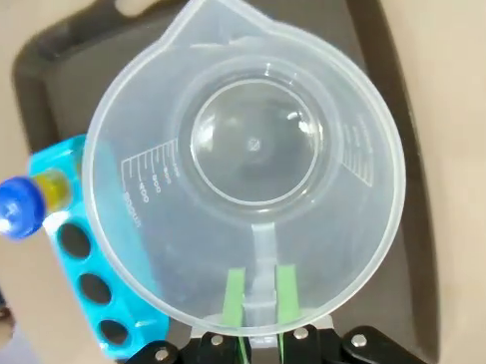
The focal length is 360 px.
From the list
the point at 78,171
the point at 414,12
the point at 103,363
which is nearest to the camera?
the point at 78,171

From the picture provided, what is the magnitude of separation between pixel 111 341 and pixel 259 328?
0.192 meters

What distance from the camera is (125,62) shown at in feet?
0.869

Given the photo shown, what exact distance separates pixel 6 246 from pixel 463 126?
0.440m

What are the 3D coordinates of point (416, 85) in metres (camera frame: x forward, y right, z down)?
(0.260, 0.139, -0.078)

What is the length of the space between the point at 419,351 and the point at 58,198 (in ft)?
1.091

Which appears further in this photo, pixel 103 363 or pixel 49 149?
pixel 103 363

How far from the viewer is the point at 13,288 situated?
316mm

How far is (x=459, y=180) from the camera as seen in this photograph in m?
0.271

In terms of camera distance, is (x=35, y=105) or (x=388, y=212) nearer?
(x=388, y=212)

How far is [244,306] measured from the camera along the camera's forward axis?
0.122m

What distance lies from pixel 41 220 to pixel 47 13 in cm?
20.2

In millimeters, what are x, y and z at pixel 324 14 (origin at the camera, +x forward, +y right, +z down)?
(252, 63, -128)

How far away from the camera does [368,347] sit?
9.6 cm

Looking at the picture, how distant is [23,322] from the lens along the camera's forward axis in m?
0.324

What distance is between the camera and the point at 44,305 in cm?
31.7

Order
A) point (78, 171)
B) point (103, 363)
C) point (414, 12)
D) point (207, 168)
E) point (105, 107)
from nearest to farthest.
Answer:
point (105, 107)
point (207, 168)
point (78, 171)
point (414, 12)
point (103, 363)

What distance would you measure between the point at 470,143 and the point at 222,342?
10.56 inches

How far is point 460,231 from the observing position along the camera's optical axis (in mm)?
279

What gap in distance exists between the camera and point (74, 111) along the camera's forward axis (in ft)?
0.897

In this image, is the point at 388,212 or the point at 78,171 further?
the point at 78,171

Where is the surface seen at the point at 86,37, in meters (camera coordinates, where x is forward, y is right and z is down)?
(0.259, -0.126, -0.119)

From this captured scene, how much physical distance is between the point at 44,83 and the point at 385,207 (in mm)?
279
